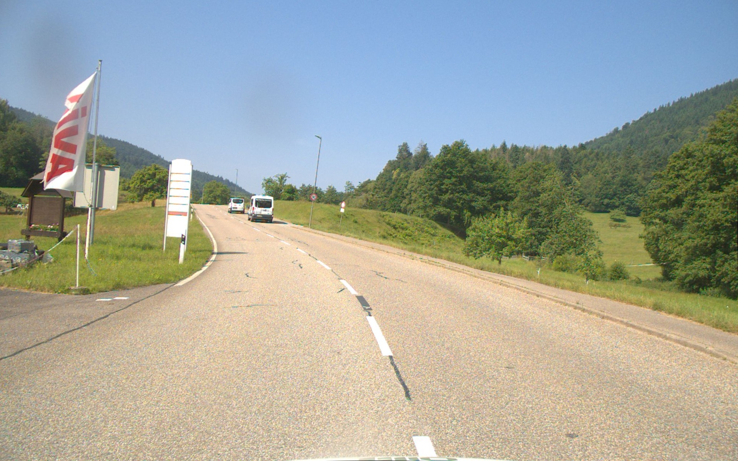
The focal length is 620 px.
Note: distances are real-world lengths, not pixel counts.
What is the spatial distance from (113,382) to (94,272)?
9.28 meters

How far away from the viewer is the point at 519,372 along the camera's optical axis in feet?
21.9

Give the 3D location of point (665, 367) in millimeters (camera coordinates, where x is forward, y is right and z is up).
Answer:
(6869, 3217, -1490)

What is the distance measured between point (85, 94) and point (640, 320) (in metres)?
15.4

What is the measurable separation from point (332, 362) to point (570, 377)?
2.56 m

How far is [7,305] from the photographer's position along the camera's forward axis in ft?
35.2

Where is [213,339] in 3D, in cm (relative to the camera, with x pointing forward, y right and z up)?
(821, -213, -141)

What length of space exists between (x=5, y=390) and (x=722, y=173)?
197 ft

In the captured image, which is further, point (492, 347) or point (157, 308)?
point (157, 308)

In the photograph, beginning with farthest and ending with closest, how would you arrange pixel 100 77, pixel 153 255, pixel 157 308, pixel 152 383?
pixel 153 255
pixel 100 77
pixel 157 308
pixel 152 383

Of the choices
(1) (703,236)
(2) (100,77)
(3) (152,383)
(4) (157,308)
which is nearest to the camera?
(3) (152,383)

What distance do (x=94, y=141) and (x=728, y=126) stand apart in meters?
53.4

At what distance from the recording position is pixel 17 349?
7.26 meters

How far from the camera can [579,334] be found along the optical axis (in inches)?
352

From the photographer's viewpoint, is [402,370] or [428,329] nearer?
[402,370]

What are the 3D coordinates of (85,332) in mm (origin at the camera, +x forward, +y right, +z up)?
(8467, -3957, -1381)

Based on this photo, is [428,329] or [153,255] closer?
[428,329]

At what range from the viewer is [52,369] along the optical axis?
634 cm

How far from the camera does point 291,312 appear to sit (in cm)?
1073

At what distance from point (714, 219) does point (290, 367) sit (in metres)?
50.9

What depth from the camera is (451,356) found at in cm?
732

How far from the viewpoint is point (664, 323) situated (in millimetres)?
9663

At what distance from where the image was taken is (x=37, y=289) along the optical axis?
41.4ft
